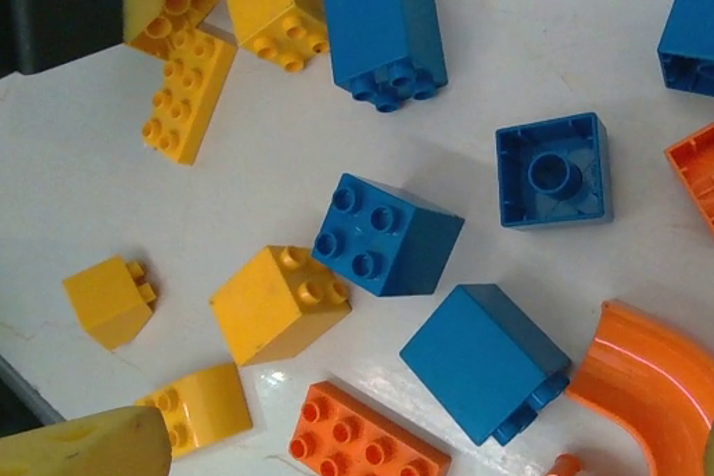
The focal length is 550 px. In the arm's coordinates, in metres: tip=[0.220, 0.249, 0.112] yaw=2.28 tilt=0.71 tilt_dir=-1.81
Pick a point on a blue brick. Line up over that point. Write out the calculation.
Blue brick: pixel (484, 361)
Where the gripper would land: (548, 379)
Offset right in the picture ≈ -0.018 m
Offset up in the picture ≈ 0.005 m
Picture right, in the arm's axes = (cos(yaw), sin(yaw)) = (cos(2.28), sin(2.28)) = (-0.651, 0.759)
Picture up, in the arm's axes = (-sin(yaw), cos(yaw)) = (-0.759, -0.651)
Move = offset right · picture right + offset up · picture up = -0.018 · (-0.651, 0.759) + 0.005 · (-0.759, -0.651) = (0.008, -0.017) m
Goal = tip + move = (0.220, 0.249) + (0.008, -0.017) = (0.228, 0.232) m
Distance to move = √(0.008² + (-0.017)²) = 0.019 m
Lined up before moving (within 0.02 m)? 0.019 < 0.02, so yes
